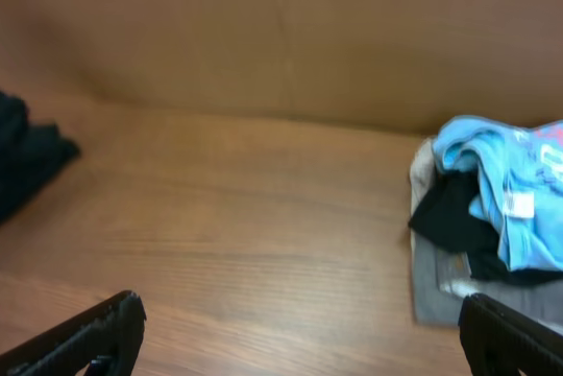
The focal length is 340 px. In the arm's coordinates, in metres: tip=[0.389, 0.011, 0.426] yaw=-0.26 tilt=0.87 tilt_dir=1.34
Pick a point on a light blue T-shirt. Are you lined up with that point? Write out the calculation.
Light blue T-shirt: pixel (539, 179)
Where the gripper would land if lowered vertically: (314, 339)
Offset right in the picture ≈ 0.262 m
Offset up in the picture ≈ 0.165 m
Picture right, in the arm's axes = (cos(yaw), sin(yaw)) = (cos(-0.26), sin(-0.26)) = (0.966, -0.257)
Picture up, in the arm's axes = (-sin(yaw), cos(yaw)) = (0.257, 0.966)
Move = offset right × picture right + offset up × picture up = 0.262 × (0.966, -0.257) + 0.165 × (0.257, 0.966) = (0.295, 0.092) m
New position = tip + move = (0.389, 0.011) + (0.295, 0.092) = (0.684, 0.103) m
Length of the move = √(0.295² + 0.092²) = 0.309 m
Lined up (within 0.02 m)? 0.309 ≥ 0.02, so no
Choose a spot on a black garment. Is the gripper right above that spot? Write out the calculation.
Black garment: pixel (461, 225)
Where the gripper would land if lowered vertically: (314, 339)
Offset right in the picture ≈ 0.188 m
Offset up in the picture ≈ 0.130 m
Picture right, in the arm's axes = (cos(yaw), sin(yaw)) = (cos(-0.26), sin(-0.26)) = (0.966, -0.257)
Picture up, in the arm's axes = (-sin(yaw), cos(yaw)) = (0.257, 0.966)
Move = offset right × picture right + offset up × picture up = 0.188 × (0.966, -0.257) + 0.130 × (0.257, 0.966) = (0.215, 0.077) m
New position = tip + move = (0.389, 0.011) + (0.215, 0.077) = (0.604, 0.088) m
Length of the move = √(0.215² + 0.077²) = 0.228 m
Lined up (within 0.02 m)? 0.228 ≥ 0.02, so no
